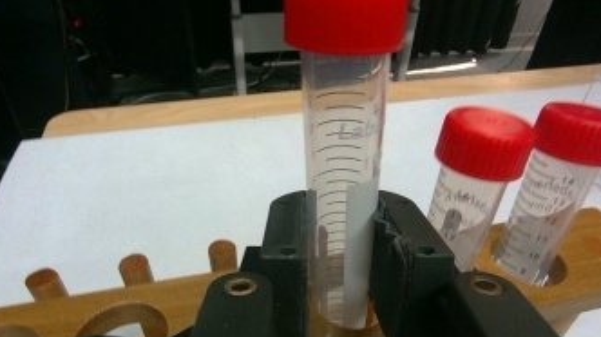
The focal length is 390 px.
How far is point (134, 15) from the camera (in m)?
1.553
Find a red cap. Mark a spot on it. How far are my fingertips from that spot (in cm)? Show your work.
Where the fingertips would meet: at (335, 239), depth ≈ 11.4 cm
Red cap: at (487, 138), depth ≈ 8.6 cm
Forward = object depth - fingertip depth = 8.6 - 11.4 = -2.8 cm
Right of the fingertips ≈ 3.1 cm
Down from the fingertips ≈ -2.4 cm
Total distance = sqrt(forward^2 + right^2 + down^2) = sqrt((-2.8)^2 + 3.1^2 + (-2.4)^2) = 4.8 cm
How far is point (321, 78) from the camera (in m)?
0.064
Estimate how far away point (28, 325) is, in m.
0.100
